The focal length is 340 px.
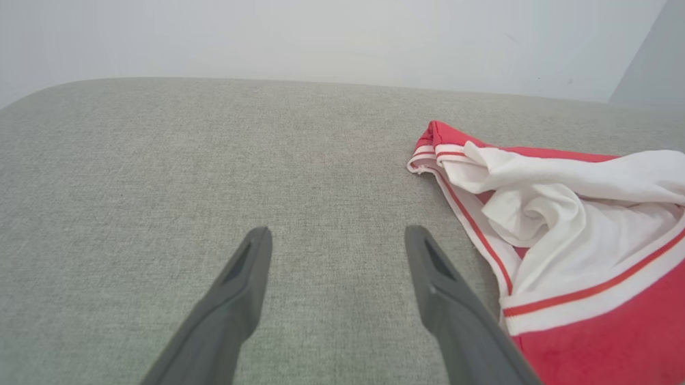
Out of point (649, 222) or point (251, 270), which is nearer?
point (251, 270)

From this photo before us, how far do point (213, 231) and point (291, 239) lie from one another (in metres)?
0.048

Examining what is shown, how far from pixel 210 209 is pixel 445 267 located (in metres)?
0.168

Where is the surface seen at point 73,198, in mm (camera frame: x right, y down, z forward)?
(-180, 4, 220)

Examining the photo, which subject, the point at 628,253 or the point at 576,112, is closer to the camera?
the point at 628,253

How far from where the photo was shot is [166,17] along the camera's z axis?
483mm

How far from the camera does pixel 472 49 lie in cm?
55.5

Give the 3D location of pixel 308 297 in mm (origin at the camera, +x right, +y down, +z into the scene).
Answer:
(-17, 54, 172)

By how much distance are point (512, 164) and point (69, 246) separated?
25.6 centimetres

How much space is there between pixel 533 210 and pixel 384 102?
0.186 m

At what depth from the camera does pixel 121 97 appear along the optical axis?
32.9 centimetres

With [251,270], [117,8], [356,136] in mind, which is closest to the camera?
[251,270]

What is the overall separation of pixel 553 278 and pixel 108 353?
0.214 meters

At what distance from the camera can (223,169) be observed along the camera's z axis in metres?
0.242

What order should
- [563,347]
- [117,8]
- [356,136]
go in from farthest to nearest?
[117,8] > [356,136] > [563,347]

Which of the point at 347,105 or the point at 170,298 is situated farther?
the point at 347,105

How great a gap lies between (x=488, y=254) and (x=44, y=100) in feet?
1.418

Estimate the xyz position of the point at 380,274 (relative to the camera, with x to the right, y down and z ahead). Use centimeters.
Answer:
(2.1, 4.4, 18.1)

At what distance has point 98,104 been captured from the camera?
1.042ft

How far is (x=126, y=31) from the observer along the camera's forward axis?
1.604ft

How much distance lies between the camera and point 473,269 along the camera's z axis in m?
0.184

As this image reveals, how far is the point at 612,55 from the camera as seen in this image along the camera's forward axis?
0.575m

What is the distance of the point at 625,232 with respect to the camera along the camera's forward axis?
17.9 centimetres
